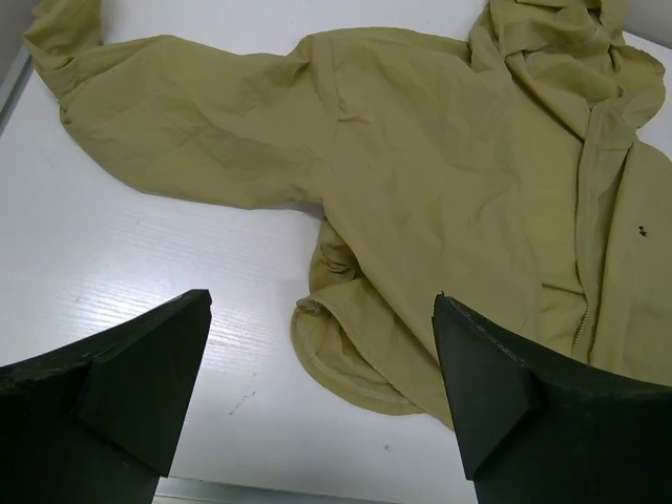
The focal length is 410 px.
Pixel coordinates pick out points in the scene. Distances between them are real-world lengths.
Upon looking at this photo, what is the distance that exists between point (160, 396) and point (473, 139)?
18.12 inches

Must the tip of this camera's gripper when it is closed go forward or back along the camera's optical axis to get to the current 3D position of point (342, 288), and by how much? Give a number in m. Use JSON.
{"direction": "forward", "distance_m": 0.223}

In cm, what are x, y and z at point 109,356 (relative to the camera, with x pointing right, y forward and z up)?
(-4.8, 8.7, -2.1)

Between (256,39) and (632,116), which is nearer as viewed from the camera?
(256,39)

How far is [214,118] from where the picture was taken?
395 mm

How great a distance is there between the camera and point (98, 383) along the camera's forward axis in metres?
0.08

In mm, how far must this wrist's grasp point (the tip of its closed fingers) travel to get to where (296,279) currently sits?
255

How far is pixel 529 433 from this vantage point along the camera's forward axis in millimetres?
75

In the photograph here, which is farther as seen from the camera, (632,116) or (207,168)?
(632,116)

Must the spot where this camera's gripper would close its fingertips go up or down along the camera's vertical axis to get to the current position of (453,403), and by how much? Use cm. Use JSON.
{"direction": "down", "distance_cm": 2.8}

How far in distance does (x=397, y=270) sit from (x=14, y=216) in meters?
0.34

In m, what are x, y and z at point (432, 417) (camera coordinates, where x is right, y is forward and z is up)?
(0.093, 0.398, -0.156)

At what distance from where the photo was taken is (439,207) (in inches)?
17.90

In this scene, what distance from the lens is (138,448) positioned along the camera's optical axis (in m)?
0.10

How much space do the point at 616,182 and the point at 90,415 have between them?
2.033ft

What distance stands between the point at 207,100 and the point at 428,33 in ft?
1.06

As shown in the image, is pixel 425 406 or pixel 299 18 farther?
pixel 299 18

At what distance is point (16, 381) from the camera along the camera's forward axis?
69 mm

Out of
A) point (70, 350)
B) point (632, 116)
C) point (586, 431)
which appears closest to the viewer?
point (586, 431)

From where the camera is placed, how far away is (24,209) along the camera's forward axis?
359 millimetres

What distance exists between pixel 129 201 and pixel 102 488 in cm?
34.8

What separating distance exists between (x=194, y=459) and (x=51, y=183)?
0.905 feet

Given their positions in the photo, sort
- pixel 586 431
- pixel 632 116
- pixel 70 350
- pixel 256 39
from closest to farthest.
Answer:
pixel 586 431 < pixel 70 350 < pixel 256 39 < pixel 632 116

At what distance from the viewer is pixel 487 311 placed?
0.43 metres

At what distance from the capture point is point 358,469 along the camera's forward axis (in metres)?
0.37

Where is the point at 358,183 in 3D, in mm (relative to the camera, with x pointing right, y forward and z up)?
(23, 417, 73)

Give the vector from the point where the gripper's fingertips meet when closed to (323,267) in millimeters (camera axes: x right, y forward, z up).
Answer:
(-6, 246, 6)
